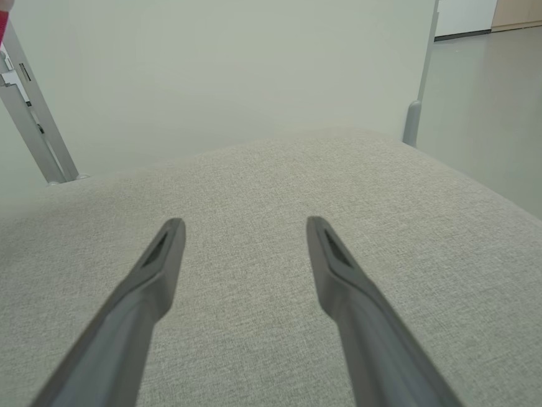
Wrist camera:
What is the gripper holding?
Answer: The gripper is open and doesn't appear to be holding anything.
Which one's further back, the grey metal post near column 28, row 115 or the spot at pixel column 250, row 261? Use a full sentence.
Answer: Between the grey metal post near column 28, row 115 and the spot at pixel column 250, row 261, the one lying at greater depth is the grey metal post near column 28, row 115.
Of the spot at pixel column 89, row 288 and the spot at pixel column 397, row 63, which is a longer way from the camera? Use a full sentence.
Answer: Of the spot at pixel column 89, row 288 and the spot at pixel column 397, row 63, the one sitting further away is the spot at pixel column 397, row 63.
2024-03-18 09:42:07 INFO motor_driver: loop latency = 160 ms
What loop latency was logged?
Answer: The logged loop latency was 160 ms.
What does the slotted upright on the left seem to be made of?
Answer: Grey metal
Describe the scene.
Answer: Two grey gripper fingers are spread open in front of a broad, light grey-beige textured surface. Behind it is a plain pale panel, with a slotted grey metal upright on the left and a thin grey post on the right. A smooth greyish floor is visible at the upper right, and a bit of something red shows at the left edge.
